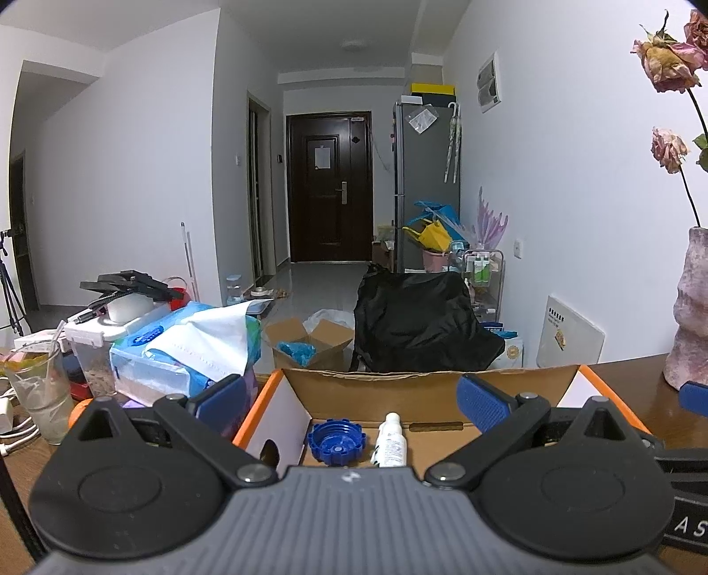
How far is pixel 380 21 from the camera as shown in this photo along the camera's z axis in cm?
237.5

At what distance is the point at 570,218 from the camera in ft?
3.542

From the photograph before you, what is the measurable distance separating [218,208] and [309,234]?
2.216 metres

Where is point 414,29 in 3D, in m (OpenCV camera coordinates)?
(0.603, -2.607, 2.435)

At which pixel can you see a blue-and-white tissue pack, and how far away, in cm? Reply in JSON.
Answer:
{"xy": [190, 350], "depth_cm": 26.0}

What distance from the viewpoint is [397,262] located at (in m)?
3.005

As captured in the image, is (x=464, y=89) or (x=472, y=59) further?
(x=464, y=89)

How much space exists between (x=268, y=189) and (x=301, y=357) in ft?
8.998

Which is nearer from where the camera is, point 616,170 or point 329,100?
point 616,170

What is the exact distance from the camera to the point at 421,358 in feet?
4.411

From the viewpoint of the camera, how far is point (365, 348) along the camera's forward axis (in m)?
1.219

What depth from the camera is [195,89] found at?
205.6 cm

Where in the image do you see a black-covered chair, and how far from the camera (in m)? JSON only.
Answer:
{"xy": [421, 323], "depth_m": 1.377}

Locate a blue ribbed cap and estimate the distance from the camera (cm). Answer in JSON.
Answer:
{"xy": [335, 442], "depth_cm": 28.9}

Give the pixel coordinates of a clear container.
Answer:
(93, 354)

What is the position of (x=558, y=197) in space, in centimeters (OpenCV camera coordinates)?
(86.0, -40.8, 115.3)

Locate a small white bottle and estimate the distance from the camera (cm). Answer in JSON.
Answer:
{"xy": [392, 441], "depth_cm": 27.8}

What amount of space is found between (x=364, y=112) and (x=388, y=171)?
0.916m

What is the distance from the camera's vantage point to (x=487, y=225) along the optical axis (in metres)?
2.036

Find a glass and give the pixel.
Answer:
(40, 394)

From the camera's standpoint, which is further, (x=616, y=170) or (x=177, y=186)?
(x=177, y=186)

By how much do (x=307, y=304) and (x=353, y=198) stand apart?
82.48 inches

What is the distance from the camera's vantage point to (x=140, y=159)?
86.93 inches
